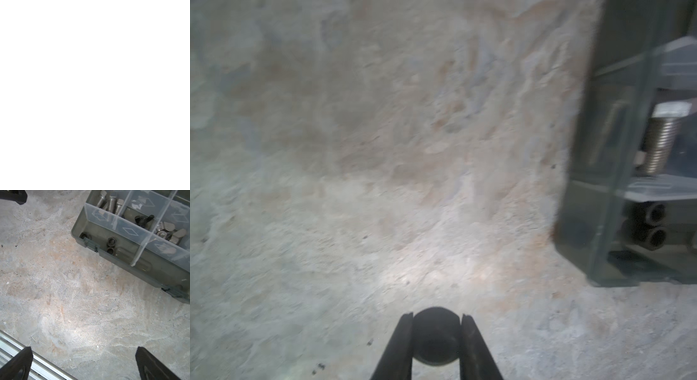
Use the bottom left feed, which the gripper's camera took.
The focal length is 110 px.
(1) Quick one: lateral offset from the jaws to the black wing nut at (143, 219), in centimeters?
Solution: Roughly 14.3 cm to the right for the black wing nut at (143, 219).
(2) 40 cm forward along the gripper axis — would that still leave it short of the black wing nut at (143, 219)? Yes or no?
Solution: no
